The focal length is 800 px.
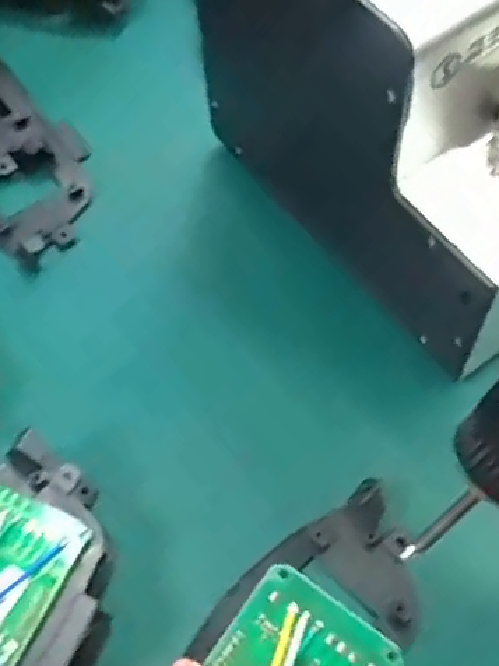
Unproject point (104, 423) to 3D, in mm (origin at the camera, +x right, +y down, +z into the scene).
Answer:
(-63, 39, 345)

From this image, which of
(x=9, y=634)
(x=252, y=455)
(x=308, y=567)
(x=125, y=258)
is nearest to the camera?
(x=9, y=634)

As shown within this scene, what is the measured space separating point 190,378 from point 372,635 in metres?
0.147

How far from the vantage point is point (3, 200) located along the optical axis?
1.349ft

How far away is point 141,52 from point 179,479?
252mm

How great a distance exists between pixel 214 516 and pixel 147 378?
0.069 meters

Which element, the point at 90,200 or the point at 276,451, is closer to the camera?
the point at 276,451

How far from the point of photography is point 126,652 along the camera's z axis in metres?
0.304

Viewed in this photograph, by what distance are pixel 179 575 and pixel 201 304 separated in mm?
122

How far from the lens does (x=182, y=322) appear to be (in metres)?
0.367

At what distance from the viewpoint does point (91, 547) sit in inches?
11.61

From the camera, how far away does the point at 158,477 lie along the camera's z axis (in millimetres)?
336

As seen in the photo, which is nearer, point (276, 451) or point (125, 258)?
point (276, 451)

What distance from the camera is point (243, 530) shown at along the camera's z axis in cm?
32.7

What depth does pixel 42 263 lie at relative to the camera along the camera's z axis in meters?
0.391

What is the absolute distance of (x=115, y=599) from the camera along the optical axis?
31.2 centimetres

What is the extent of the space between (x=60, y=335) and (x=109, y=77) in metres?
0.163

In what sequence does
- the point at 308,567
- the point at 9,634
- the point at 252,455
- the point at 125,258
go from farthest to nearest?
the point at 125,258 > the point at 252,455 > the point at 308,567 > the point at 9,634

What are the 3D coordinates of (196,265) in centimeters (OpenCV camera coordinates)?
(-2.5, -3.2, 38.0)

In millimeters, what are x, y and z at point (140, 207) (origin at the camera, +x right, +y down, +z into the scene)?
(-54, -62, 402)

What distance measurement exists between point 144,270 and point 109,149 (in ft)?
0.258

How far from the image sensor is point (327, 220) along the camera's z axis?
0.370 metres

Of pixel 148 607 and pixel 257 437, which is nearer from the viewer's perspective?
pixel 148 607
